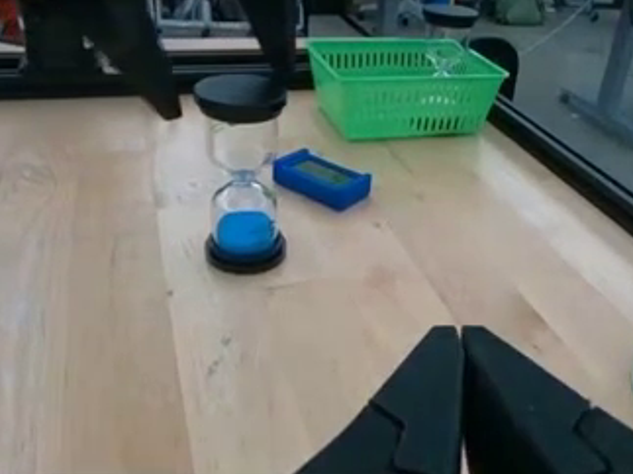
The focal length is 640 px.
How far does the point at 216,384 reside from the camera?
29.0 cm

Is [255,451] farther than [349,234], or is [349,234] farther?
[349,234]

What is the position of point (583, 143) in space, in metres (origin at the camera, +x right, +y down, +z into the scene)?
(1.129, -0.395, 2.581)

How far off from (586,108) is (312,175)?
2.776m

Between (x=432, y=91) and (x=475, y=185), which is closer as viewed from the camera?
(x=475, y=185)

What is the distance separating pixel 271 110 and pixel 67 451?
17.4 centimetres

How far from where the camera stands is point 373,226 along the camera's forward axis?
1.354 feet

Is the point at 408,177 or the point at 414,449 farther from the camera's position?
the point at 408,177

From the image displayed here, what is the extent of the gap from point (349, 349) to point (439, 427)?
24.7 centimetres

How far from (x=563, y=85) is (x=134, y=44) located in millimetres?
3337

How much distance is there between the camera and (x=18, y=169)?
1.517 ft

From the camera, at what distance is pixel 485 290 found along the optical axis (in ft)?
1.165

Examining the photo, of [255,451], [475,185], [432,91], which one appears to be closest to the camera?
[255,451]

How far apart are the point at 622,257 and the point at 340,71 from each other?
0.309 metres

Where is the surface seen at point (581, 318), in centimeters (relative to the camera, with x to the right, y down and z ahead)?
(14.6, 4.5, 33.6)

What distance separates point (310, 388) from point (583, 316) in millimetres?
159

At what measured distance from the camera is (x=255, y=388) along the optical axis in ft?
0.949

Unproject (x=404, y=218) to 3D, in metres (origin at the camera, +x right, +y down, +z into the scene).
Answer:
(0.060, -0.012, 0.422)

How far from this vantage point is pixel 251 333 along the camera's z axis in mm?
320

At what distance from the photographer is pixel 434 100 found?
518mm

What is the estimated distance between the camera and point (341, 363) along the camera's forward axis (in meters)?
0.303

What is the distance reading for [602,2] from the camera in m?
4.261

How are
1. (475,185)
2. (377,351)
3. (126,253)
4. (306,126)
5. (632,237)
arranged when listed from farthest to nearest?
(306,126)
(475,185)
(632,237)
(126,253)
(377,351)
